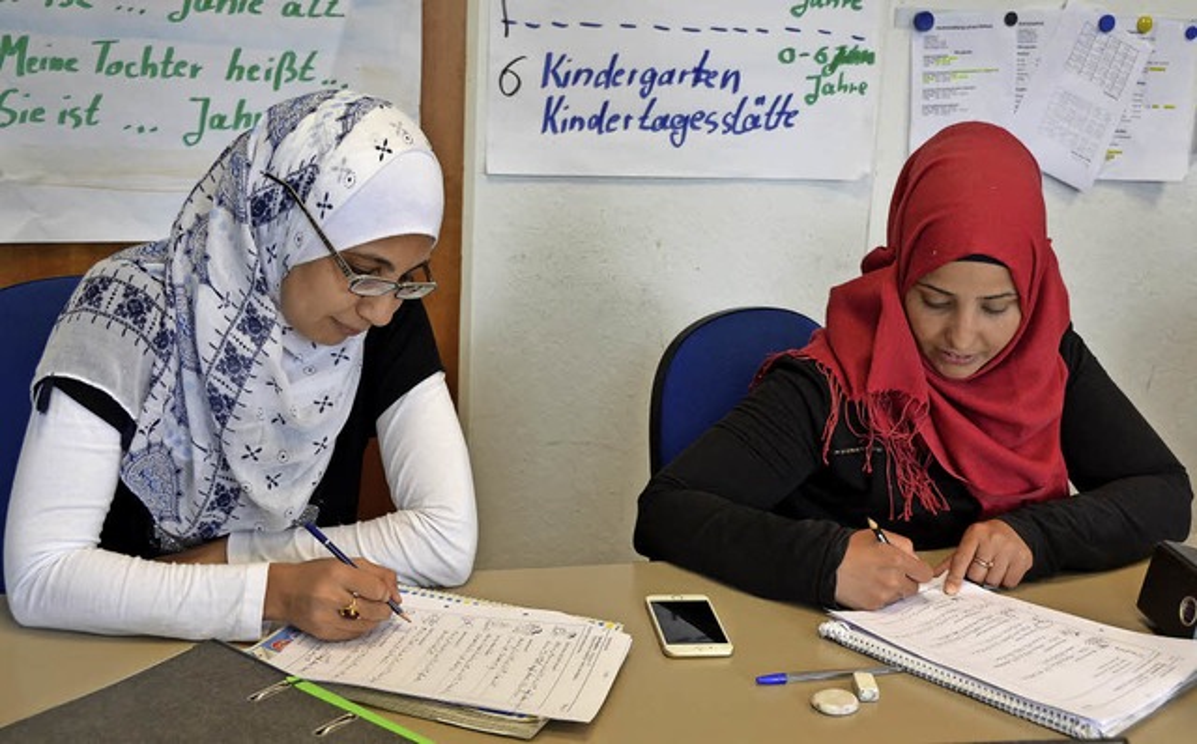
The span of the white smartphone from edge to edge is 0.06m.
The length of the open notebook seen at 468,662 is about 0.30m.
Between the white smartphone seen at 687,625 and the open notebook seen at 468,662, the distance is 0.21m.
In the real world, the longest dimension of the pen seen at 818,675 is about 0.12m.
